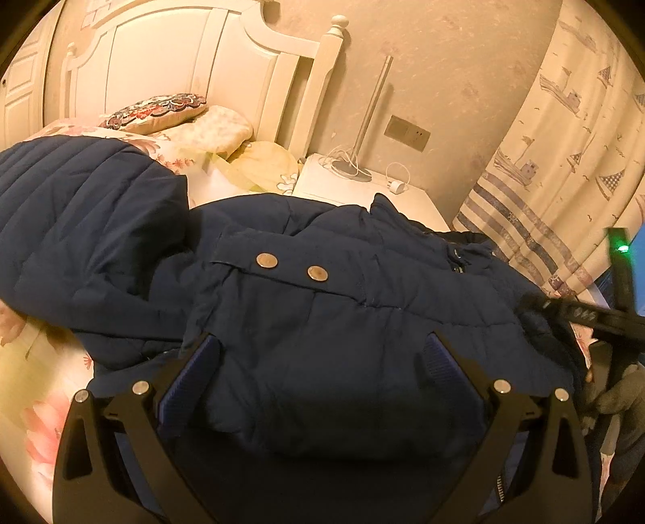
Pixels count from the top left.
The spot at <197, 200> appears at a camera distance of 0.232 m.
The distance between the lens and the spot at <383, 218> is 0.283 m.
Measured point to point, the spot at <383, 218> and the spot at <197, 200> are 0.208 m apart.
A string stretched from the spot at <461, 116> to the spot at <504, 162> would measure 0.297 m.
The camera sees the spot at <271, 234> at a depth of 0.174 m.
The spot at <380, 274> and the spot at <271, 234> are 0.082 m apart.
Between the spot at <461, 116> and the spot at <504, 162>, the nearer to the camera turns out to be the spot at <504, 162>.
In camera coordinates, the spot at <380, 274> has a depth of 0.175 m.
